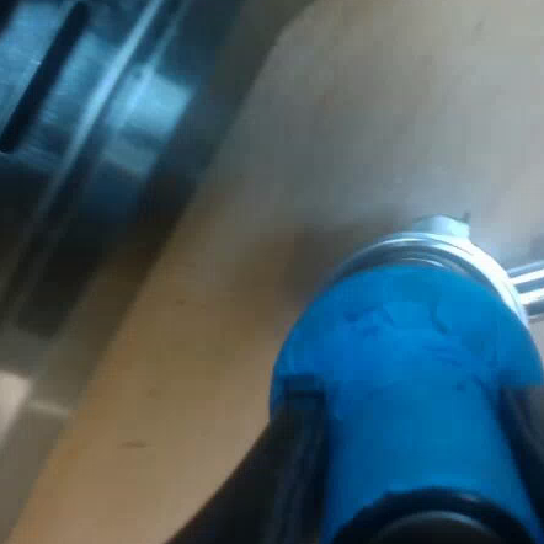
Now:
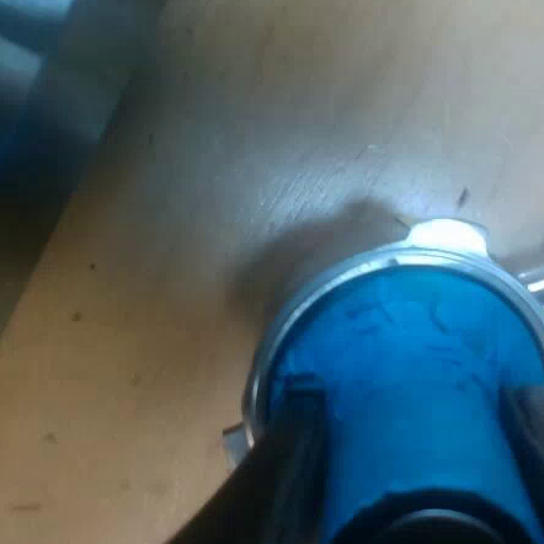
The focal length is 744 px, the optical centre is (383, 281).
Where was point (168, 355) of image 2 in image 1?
[242, 331]
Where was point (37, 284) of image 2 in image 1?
[152, 276]
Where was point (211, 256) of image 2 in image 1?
[275, 258]
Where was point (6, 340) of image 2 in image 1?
[128, 316]
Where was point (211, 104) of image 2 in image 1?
[278, 148]
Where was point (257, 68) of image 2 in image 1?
[312, 122]
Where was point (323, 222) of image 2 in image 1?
[358, 234]
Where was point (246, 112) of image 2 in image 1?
[303, 154]
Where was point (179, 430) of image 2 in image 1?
[248, 389]
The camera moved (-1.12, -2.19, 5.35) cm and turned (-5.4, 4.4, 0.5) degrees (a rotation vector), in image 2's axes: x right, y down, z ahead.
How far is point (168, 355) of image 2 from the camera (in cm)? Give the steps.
In image 1: (242, 331)
Lens distortion: small
Corrected for the turn = (242, 331) rotated by (5.4, -4.4, -0.5) degrees = (182, 263)
Parallax in y = 263 − 355 = -92 px
Pixels from centre = 263 − 281 = -18 px
Depth = (focal length × move down − pixels from centre × move ahead) / parallax = (744 × (-2.19) − (-18) × 5.35) / (-92) = (-1629.36 − (-96.3)) / (-92) = -1533.06 / (-92) = 16.7 cm
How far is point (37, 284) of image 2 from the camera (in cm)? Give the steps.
In image 1: (152, 276)
Lens distortion: small
Corrected for the turn = (152, 276) rotated by (5.4, -4.4, -0.5) degrees = (86, 207)
Parallax in y = 207 − 284 = -77 px
Pixels from centre = 207 − 281 = -74 px
Depth = (focal length × move down − pixels from centre × move ahead) / parallax = (744 × (-2.19) − (-74) × 5.35) / (-77) = (-1629.36 − (-395.9)) / (-77) = -1233.46 / (-77) = 16.0 cm
